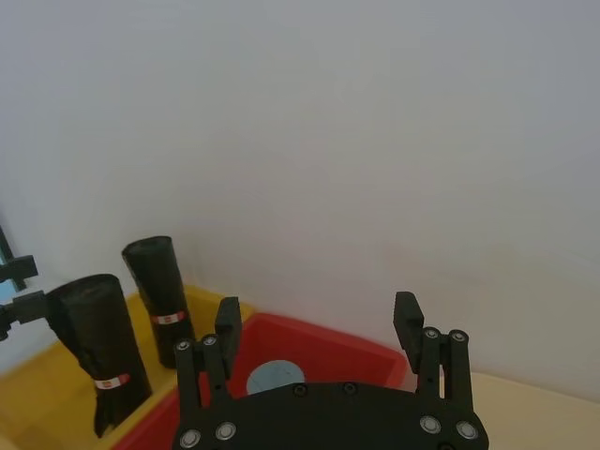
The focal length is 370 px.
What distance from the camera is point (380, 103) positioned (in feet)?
0.94

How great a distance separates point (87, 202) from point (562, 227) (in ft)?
1.96

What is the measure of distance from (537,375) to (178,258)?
0.42 meters

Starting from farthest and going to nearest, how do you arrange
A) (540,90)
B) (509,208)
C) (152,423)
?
1. (152,423)
2. (509,208)
3. (540,90)

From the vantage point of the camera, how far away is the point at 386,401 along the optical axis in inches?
4.18

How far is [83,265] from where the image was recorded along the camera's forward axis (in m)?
0.65

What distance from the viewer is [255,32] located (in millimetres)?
316

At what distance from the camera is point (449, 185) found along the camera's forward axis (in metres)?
0.28

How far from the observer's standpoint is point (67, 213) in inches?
23.89

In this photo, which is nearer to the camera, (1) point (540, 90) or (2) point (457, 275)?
(1) point (540, 90)

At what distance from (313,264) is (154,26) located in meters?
0.29

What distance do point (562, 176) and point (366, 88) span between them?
0.491 ft

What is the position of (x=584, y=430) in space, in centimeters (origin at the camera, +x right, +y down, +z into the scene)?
(21.3, 15.5, 27.6)

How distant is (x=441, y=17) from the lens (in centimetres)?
23.9

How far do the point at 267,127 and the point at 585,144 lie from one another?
247 millimetres

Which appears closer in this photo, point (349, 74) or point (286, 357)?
point (349, 74)

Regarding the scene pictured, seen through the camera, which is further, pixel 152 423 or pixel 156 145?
pixel 156 145

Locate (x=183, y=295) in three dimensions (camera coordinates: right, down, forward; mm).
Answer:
(-139, 83, 432)

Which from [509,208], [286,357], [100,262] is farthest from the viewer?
[100,262]

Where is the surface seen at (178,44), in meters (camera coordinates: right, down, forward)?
(-0.123, -0.180, 0.364)

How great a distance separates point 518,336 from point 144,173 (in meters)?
0.45

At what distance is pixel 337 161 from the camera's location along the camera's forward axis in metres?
0.33

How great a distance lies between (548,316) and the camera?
0.28 meters
